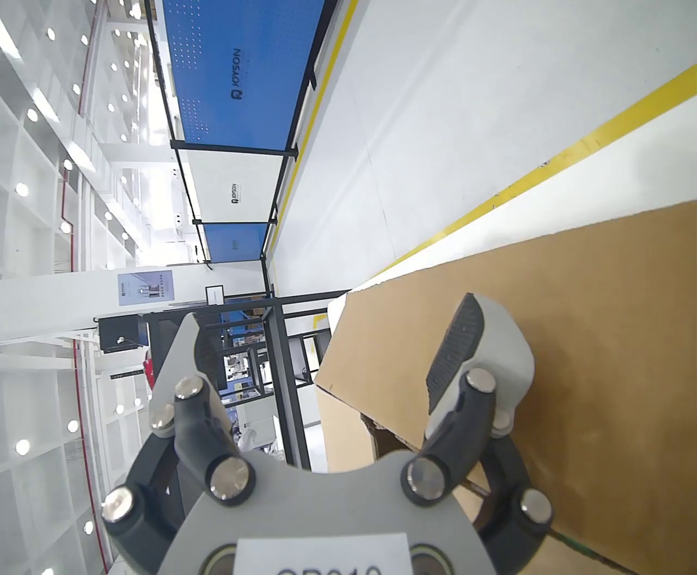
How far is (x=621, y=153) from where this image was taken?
0.493 feet

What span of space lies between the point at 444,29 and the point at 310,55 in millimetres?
1281

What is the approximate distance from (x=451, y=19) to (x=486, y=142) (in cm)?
54.0

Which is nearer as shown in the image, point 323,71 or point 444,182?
point 444,182

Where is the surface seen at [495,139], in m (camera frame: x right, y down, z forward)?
(0.527, -0.508, 0.877)

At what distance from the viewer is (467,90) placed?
945mm

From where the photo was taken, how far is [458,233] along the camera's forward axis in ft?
0.942

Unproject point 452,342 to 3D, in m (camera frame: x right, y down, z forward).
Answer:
(0.038, 0.020, 0.093)

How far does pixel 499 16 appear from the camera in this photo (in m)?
0.777

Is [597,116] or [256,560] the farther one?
[597,116]

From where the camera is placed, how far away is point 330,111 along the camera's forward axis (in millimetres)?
2045

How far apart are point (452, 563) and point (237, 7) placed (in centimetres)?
233.9

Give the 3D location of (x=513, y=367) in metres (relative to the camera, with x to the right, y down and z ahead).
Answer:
(0.050, 0.024, 0.077)

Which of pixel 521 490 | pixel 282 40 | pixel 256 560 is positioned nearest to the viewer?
pixel 256 560

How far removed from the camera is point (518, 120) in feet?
2.619

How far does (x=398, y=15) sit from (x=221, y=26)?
1.125m

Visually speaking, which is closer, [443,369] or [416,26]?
[443,369]

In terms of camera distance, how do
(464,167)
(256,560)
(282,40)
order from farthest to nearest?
1. (282,40)
2. (464,167)
3. (256,560)

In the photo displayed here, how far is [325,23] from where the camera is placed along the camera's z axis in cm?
168.6

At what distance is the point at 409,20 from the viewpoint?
45.11 inches

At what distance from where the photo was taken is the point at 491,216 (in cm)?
24.8

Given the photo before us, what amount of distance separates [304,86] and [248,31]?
1.838 ft

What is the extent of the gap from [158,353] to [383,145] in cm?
144.8
